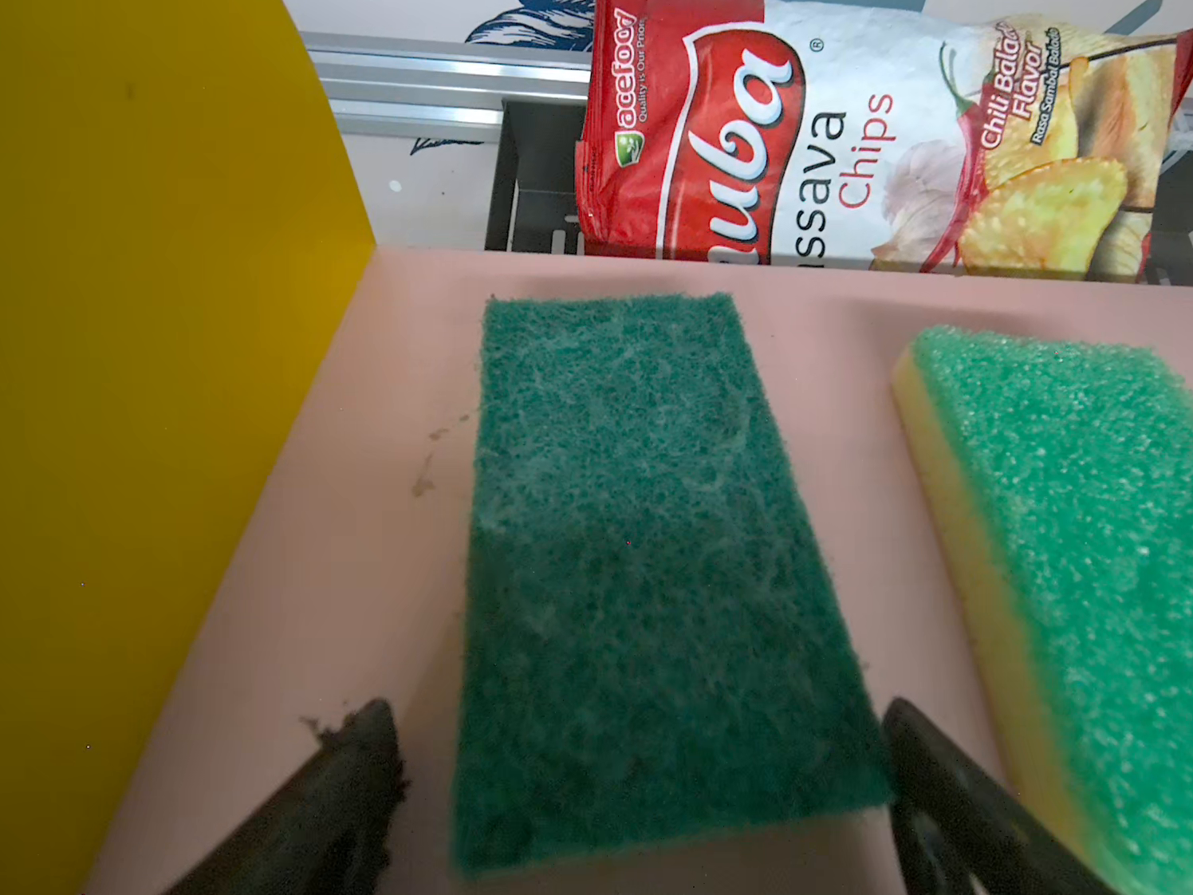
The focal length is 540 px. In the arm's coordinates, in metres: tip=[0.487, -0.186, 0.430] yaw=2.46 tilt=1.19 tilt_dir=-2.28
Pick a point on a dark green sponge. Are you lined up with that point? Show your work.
Dark green sponge: at (666, 704)
Where the gripper would land, going straight down: (629, 727)
Offset right in the image ≈ 0.006 m
Offset up in the image ≈ 0.001 m
Image right, in the arm's axes = (cos(yaw), sin(yaw)) = (cos(2.46), sin(2.46)) = (-0.777, 0.630)
Image up, in the arm's axes = (-sin(yaw), cos(yaw)) = (-0.630, -0.777)
Move = offset right × image right + offset up × image up = 0.006 × (-0.777, 0.630) + 0.001 × (-0.630, -0.777) = (-0.005, 0.003) m
Goal = tip + move = (0.487, -0.186) + (-0.005, 0.003) = (0.482, -0.183) m
Distance to move = √((-0.005)² + 0.003²) = 0.006 m
Lined up (within 0.02 m)? 0.006 < 0.02, so yes
